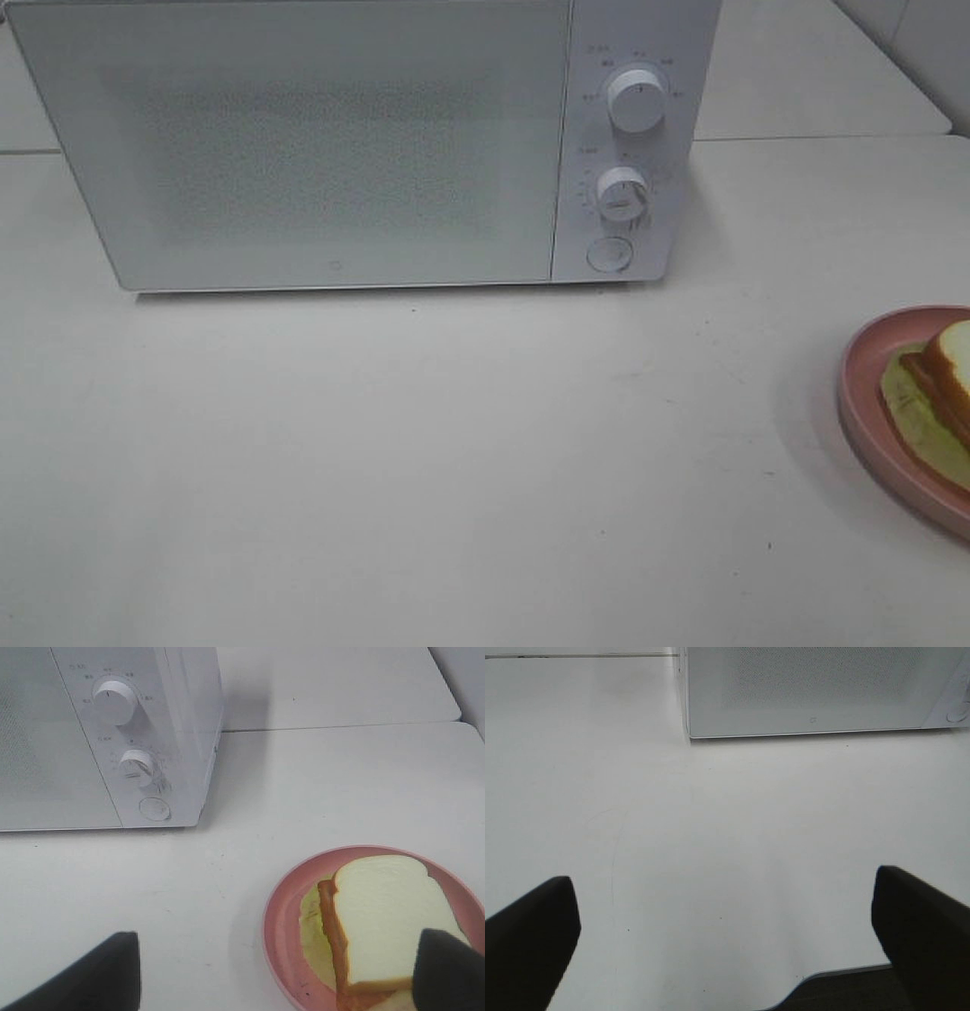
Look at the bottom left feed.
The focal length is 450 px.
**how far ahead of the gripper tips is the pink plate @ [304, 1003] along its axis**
approximately 21.4 cm

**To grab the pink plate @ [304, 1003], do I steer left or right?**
right

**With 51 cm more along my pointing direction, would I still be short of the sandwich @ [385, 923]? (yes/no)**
no

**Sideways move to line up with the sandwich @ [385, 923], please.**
right by 9.9 cm

